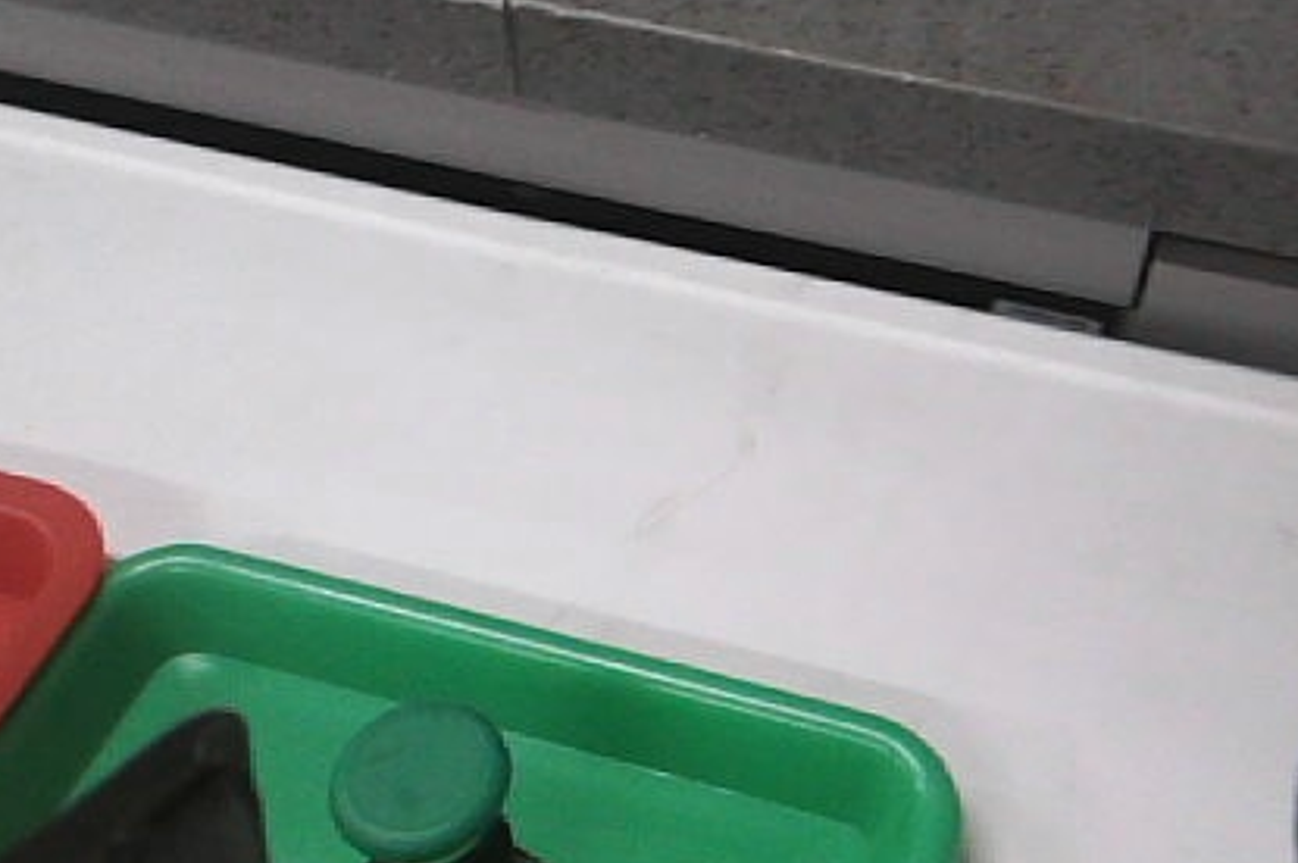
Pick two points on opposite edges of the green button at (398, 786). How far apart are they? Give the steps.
True size ~ 3.7 cm
Endpoints: (333, 786), (508, 786)
Apparent size = 508 - 333 = 175 px
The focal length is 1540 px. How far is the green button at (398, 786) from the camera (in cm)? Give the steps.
Depth = focal length * true size / apparent size = 1540 * 3.7 / 175 = 32.6 cm
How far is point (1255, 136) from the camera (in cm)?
46.8
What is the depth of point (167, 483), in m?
0.49
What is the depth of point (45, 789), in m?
0.41
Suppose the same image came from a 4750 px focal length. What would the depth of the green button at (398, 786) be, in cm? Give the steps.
Depth = focal length * true size / apparent size = 4750 * 3.7 / 175 = 100.4 cm
